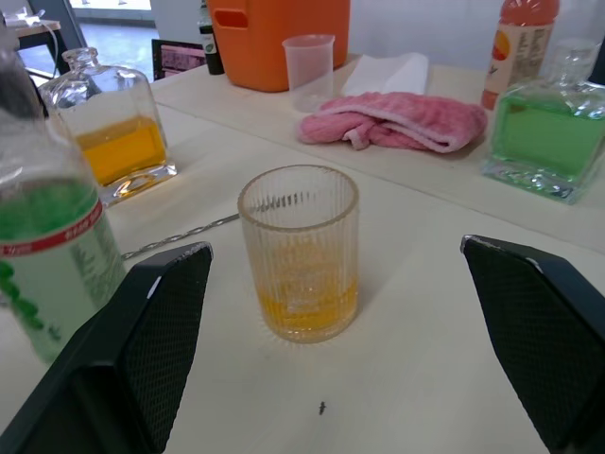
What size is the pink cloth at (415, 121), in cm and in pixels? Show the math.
Physical size ≈ 21.1 cm
Edges: (306, 117), (486, 125)
Size in pixels = √((486 − 306)² + (125 − 117)²) = 180 px
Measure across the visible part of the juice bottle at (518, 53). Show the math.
Physical size ≈ 6.0 cm
Edges: (494, 48), (542, 59)
Size in pixels = √((542 − 494)² + (59 − 48)²) = 49 px
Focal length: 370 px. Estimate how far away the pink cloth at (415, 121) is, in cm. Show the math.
Distance = focal length × physical size ÷ size in pixels = 370 × 21.1 ÷ 180 = 43.4 cm
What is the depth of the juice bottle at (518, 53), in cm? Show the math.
Distance = focal length × physical size ÷ size in pixels = 370 × 6.0 ÷ 49 = 45.3 cm
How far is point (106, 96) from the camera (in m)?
0.342
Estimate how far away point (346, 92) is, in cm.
58.7
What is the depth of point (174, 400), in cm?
7.3
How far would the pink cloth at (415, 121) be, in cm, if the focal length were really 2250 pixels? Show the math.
Distance = focal length × physical size ÷ size in pixels = 2250 × 21.1 ÷ 180 = 263.8 cm
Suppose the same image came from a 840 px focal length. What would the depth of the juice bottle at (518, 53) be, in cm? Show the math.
Distance = focal length × physical size ÷ size in pixels = 840 × 6.0 ÷ 49 = 102.9 cm
